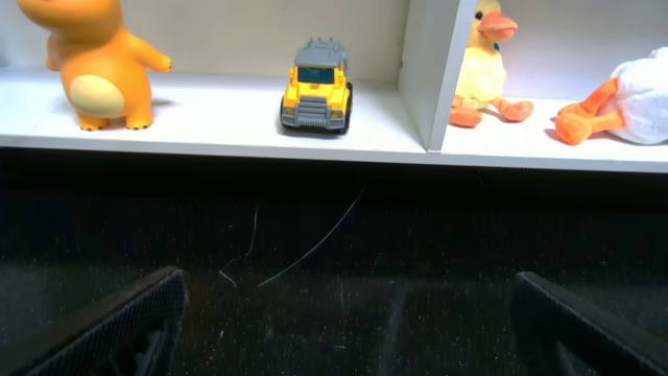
[request] Of the two, the surface at (418, 25) and the surface at (571, 194), which is closest to the camera?
[reply] surface at (418, 25)
[request] What distance is the surface at (360, 118) from the camera at (cm)? Digits only.
[reply] 35.1
[request] Please report the distance between the lens and the surface at (483, 141). Give it in cm. Digits only.
[reply] 31.3
[request] Find the depth of the surface at (275, 21). Give it in cm. Digits only.
[reply] 42.1
[request] What's the z-distance of the surface at (279, 210) from the camera (cm)? Digits only.
[reply] 37.6
[request] So how far away from us is the surface at (388, 213) in this picture (cm)? Digits only.
[reply] 37.7
[request] What's the distance between the surface at (571, 194) and the surface at (418, 25) (cm)? Digits only.
[reply] 28.7
